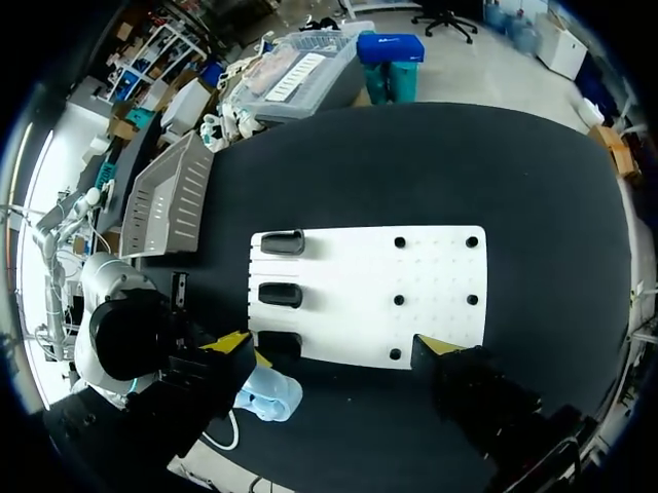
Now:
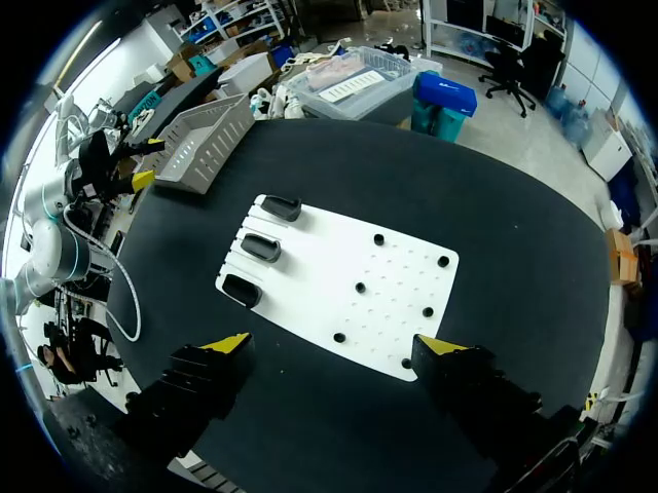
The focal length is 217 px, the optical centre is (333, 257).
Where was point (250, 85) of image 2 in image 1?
[194, 116]
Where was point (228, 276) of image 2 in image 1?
[260, 333]
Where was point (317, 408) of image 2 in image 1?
[394, 419]
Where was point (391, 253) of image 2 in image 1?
[416, 251]
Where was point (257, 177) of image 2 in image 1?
[242, 215]
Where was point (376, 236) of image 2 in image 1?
[396, 240]
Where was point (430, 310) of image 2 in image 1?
[473, 297]
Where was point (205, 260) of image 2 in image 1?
[227, 322]
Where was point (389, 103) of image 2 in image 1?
[340, 79]
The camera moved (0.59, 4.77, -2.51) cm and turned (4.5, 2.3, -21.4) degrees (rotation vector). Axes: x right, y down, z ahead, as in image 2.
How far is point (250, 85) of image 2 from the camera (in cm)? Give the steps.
Same point in image 1: (194, 116)
Lens distortion: too large to triangulate
Depth: about 113.5 cm
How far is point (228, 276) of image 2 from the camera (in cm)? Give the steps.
Same point in image 1: (260, 333)
Lens distortion: too large to triangulate
Depth: about 25.3 cm
